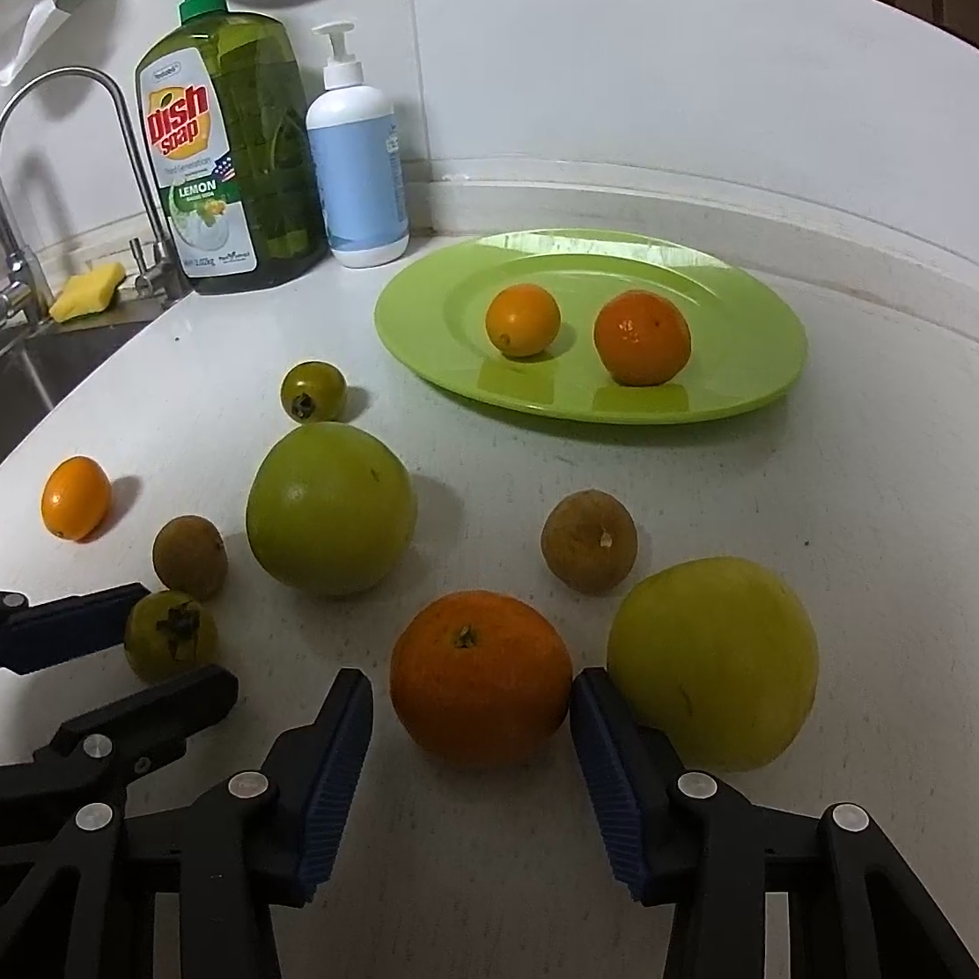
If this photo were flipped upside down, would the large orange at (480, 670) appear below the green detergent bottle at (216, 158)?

no

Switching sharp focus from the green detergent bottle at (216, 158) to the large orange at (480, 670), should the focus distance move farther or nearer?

nearer

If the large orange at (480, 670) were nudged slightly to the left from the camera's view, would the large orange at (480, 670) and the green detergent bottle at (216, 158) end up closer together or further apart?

closer together

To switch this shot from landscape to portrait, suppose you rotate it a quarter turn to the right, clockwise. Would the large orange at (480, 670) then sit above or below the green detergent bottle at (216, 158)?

below

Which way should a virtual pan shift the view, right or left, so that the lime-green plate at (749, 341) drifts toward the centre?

right

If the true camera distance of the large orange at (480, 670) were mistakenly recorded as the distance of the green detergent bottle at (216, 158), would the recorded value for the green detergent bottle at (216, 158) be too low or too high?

too low

